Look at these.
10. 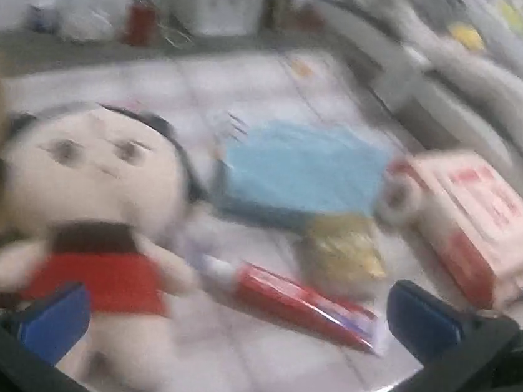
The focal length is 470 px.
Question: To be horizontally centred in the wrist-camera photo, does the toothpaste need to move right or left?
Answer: left

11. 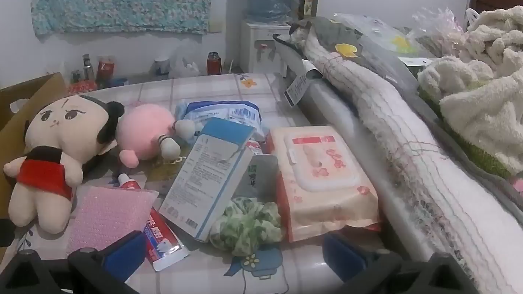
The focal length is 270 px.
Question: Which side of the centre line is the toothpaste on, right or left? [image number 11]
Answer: left

